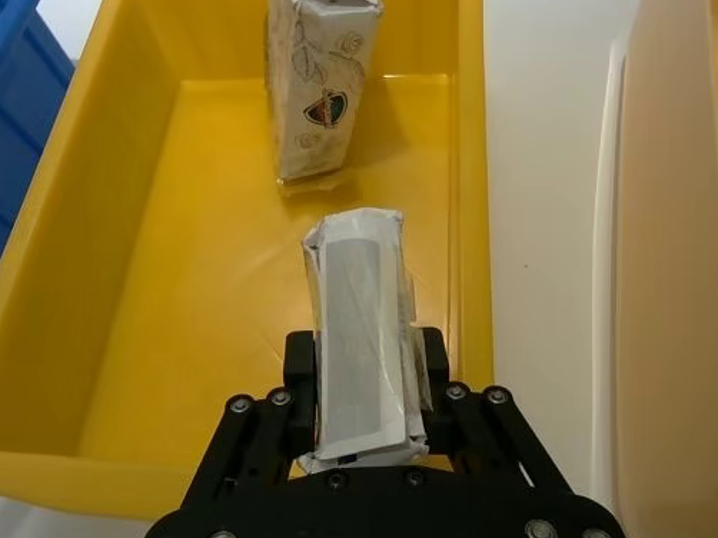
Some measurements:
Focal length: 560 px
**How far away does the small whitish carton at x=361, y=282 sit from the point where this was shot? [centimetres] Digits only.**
16.1

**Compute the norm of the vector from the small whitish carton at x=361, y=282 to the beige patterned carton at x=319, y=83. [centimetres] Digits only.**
10.4

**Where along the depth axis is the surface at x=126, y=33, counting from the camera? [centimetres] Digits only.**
27.2

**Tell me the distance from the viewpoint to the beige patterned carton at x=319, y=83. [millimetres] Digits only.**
227

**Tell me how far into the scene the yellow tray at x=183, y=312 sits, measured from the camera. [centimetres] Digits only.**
26.4

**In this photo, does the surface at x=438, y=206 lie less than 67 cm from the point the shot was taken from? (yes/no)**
Yes.

